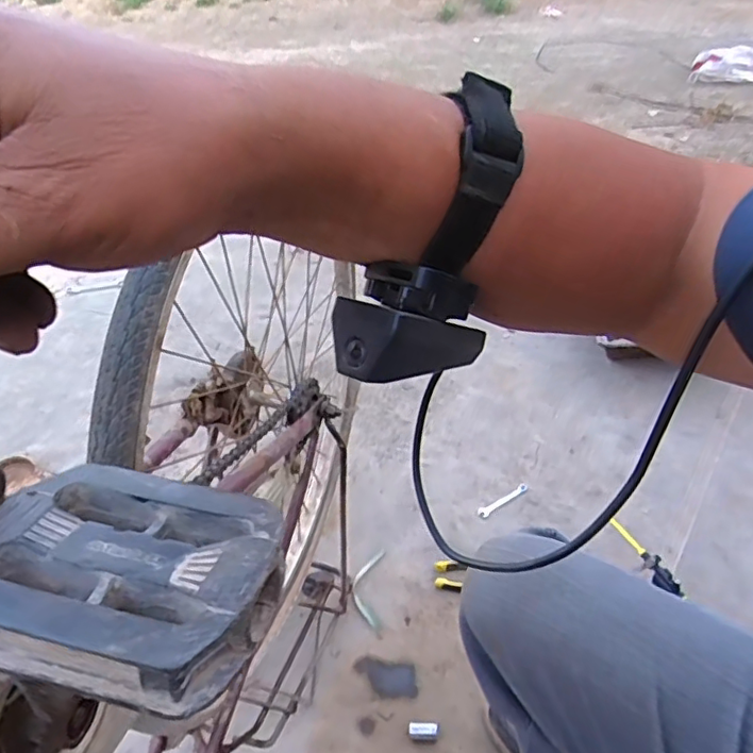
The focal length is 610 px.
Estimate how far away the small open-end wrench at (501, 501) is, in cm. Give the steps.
Edges: (478, 516), (526, 484)
True size across the line of sight ≈ 10.7 cm
Apparent size = √((526 - 478)² + (516 - 484)²) = 58 px
Distance = focal length × true size / apparent size = 610 × 10.7 / 58 = 112.5 cm
